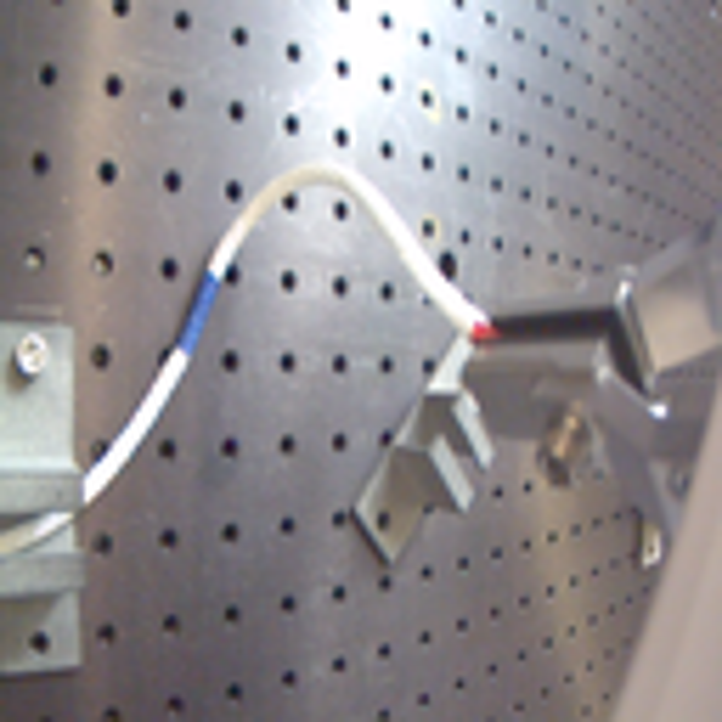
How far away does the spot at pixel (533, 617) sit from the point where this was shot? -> Roughly 12.8 in.
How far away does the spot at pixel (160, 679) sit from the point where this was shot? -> Roughly 7.9 in.
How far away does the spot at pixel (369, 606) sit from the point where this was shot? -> Roughly 10.1 in.
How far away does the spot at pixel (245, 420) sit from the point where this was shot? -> Roughly 8.8 in.
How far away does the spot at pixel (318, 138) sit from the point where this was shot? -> Roughly 9.5 in.
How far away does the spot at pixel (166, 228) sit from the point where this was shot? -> Roughly 8.1 in.
